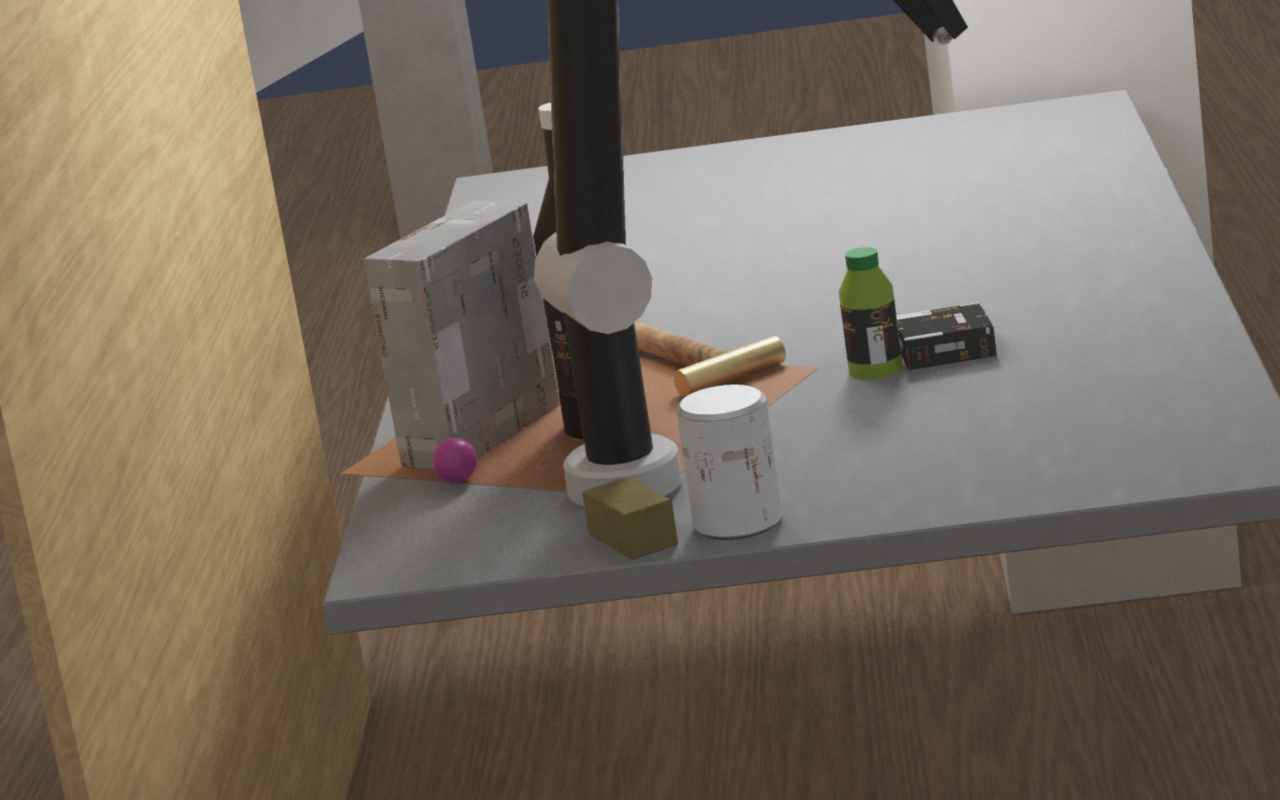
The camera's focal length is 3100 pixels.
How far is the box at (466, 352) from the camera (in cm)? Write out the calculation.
Physical span ~ 21.6 cm
Edges: (442, 217), (485, 452)
Span in the image = sqrt((485 - 442)**2 + (452 - 217)**2) = 239 px
Depth = focal length * physical span / span in the image = 3100 * 21.6 / 239 = 280.2 cm
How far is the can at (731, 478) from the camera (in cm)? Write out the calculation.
Physical span ~ 12.6 cm
Edges: (718, 386), (740, 538)
Span in the image = sqrt((740 - 718)**2 + (538 - 386)**2) = 154 px
Depth = focal length * physical span / span in the image = 3100 * 12.6 / 154 = 253.6 cm
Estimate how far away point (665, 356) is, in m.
2.958
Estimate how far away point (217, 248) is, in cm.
337.6
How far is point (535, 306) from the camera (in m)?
2.850
